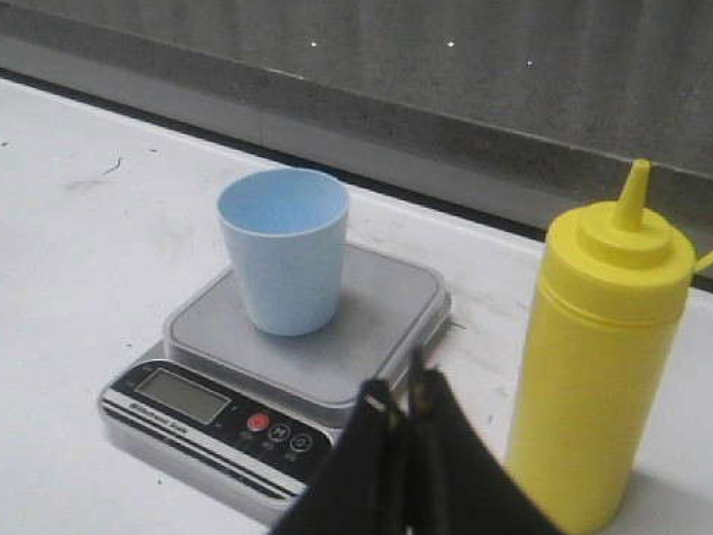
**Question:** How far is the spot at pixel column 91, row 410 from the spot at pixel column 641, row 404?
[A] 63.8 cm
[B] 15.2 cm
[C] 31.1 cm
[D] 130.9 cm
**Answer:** [C] 31.1 cm

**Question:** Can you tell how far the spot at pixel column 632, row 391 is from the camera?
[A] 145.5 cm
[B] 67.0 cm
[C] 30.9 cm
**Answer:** [C] 30.9 cm

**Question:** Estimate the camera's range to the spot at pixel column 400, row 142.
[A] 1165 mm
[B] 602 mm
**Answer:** [B] 602 mm

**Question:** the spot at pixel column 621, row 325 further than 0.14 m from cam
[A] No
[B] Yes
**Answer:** [B] Yes

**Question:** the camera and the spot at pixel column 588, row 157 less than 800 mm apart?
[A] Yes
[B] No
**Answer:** [A] Yes

